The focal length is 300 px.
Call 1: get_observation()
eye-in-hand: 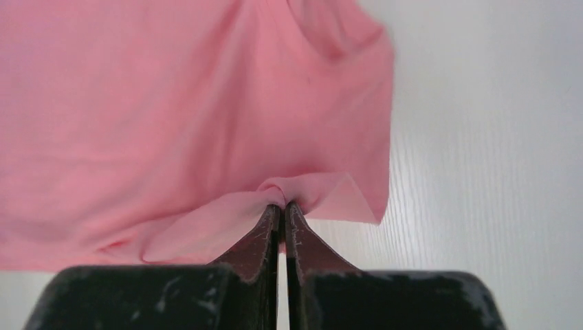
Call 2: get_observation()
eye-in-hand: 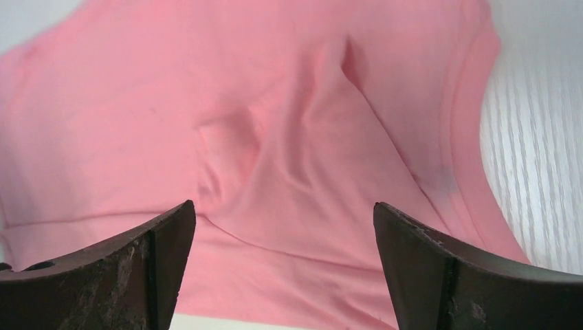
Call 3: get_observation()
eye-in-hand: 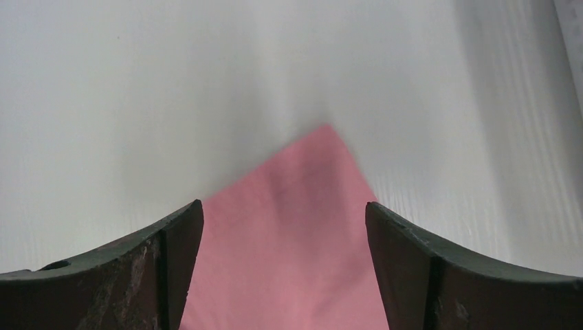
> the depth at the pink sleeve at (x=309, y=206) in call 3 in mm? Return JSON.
{"estimate_mm": 200}
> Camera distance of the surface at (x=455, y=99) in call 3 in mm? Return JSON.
{"estimate_mm": 197}
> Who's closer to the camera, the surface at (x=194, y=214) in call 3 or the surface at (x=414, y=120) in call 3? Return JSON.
{"estimate": "surface at (x=194, y=214) in call 3"}
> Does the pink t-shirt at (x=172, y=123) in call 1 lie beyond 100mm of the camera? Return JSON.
{"estimate": true}
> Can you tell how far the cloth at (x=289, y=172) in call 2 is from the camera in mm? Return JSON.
{"estimate_mm": 221}
